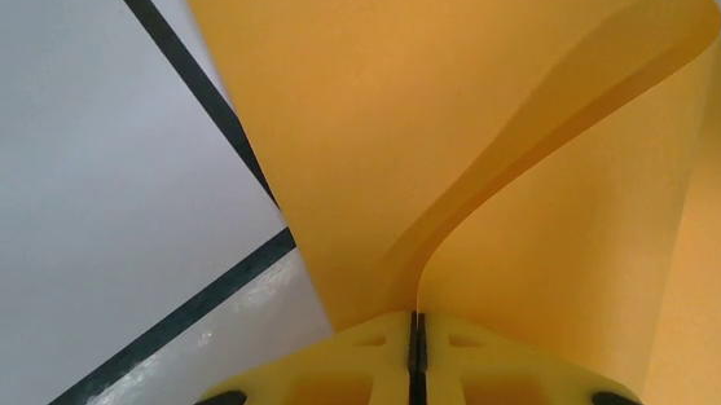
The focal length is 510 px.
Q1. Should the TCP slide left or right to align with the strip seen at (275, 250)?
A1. Left

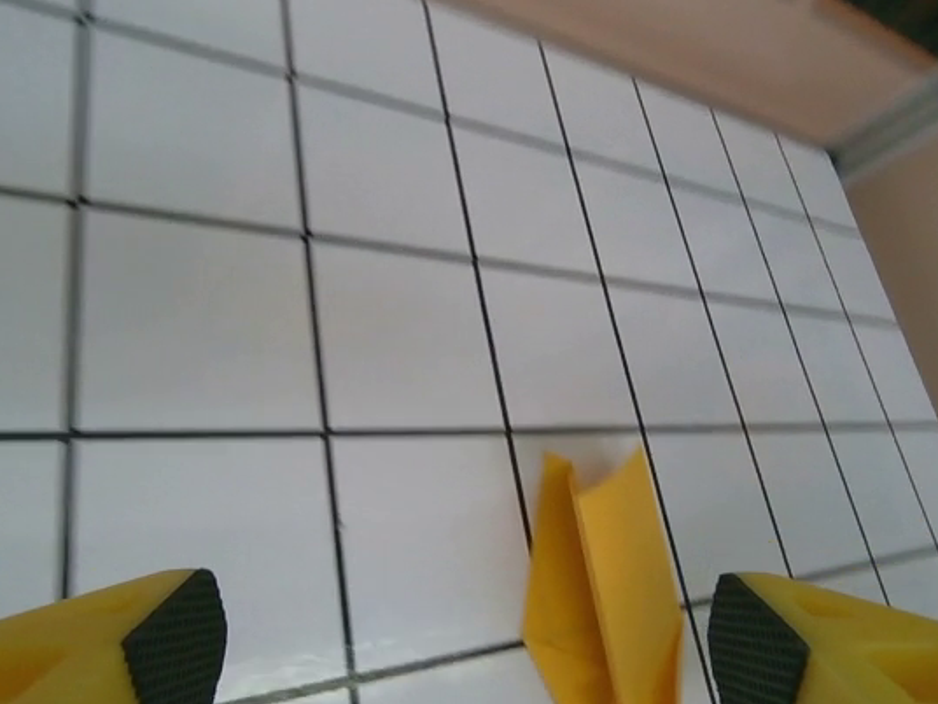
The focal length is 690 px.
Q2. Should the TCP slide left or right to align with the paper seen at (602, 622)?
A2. Right

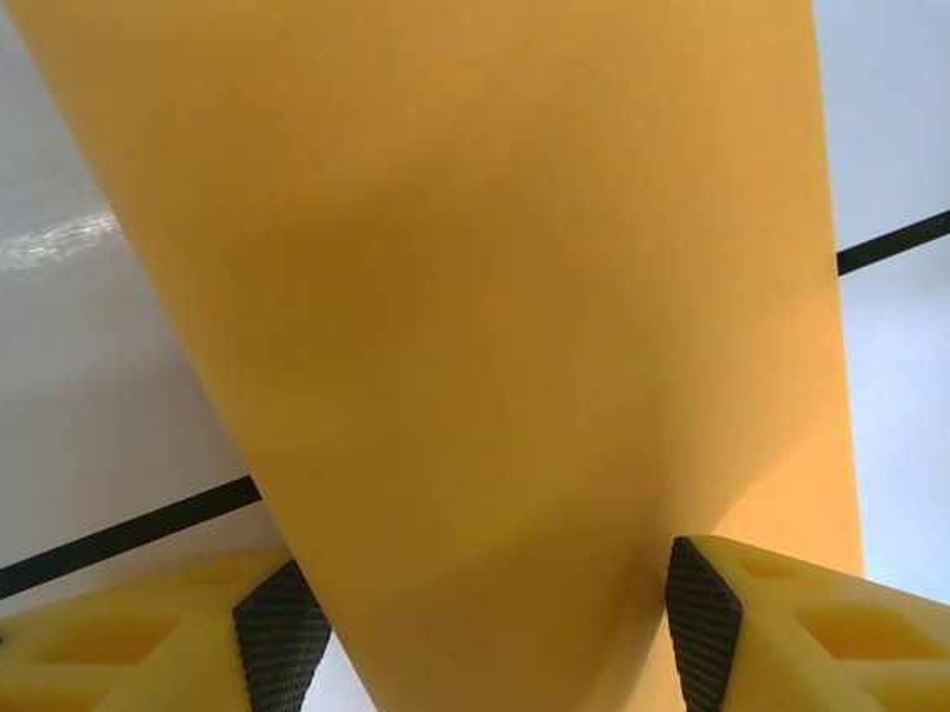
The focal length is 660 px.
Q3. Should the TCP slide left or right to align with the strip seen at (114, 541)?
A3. Left

